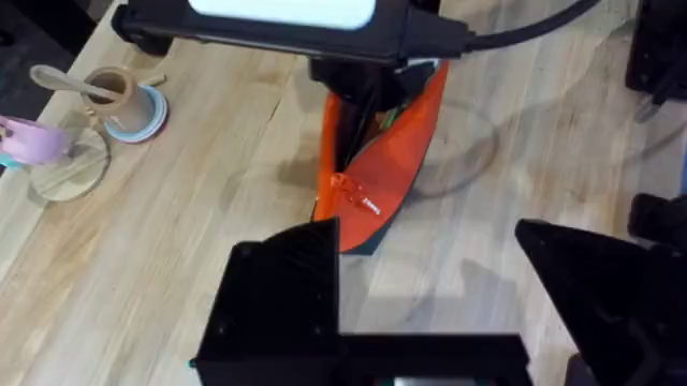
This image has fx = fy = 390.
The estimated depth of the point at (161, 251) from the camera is 44.7 cm.
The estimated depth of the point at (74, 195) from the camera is 47.8 cm.
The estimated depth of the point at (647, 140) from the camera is 41.9 cm.
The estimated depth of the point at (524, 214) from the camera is 41.0 cm.
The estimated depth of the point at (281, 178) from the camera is 45.7 cm.
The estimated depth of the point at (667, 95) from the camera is 42.4 cm.
